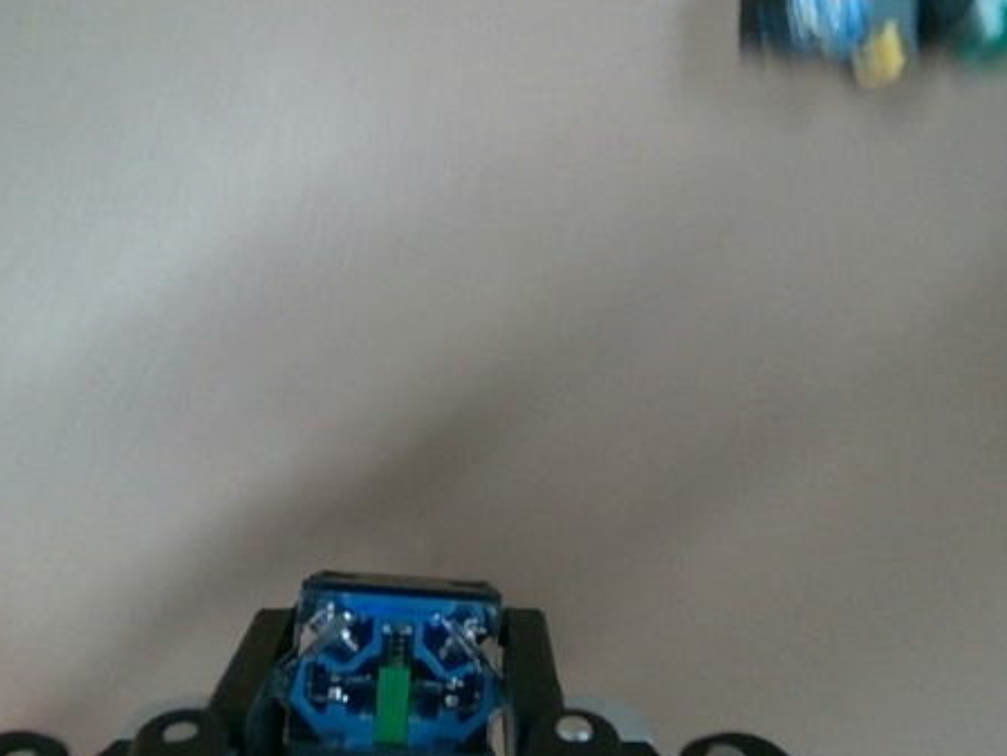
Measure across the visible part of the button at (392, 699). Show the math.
Physical size ≈ 1.3 cm
Endpoints: (390, 746), (395, 666)
Apparent size = sqrt((395 - 390)^2 + (746 - 666)^2) = 80 px
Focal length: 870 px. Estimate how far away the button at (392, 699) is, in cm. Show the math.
Depth = focal length * physical size / apparent size = 870 * 1.3 / 80 = 14.1 cm
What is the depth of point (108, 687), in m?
0.239
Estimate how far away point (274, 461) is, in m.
0.243
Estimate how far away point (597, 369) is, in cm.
26.0
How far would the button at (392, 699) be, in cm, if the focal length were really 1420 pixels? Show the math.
Depth = focal length * physical size / apparent size = 1420 * 1.3 / 80 = 23.1 cm
